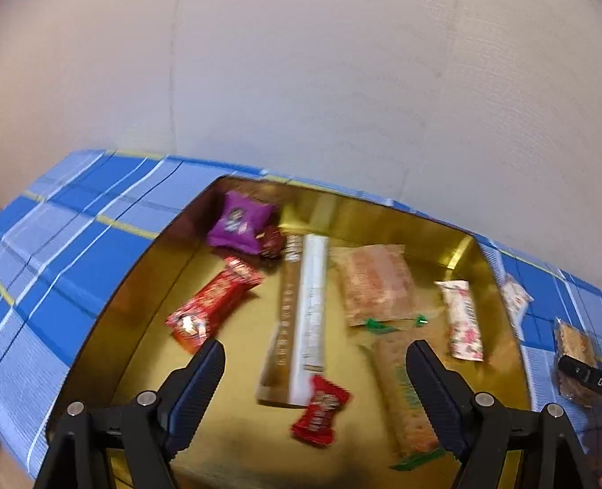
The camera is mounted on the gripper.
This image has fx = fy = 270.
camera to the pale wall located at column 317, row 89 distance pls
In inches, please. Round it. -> 13 inches
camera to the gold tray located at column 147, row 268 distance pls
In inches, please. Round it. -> 7 inches
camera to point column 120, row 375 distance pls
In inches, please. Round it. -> 6 inches
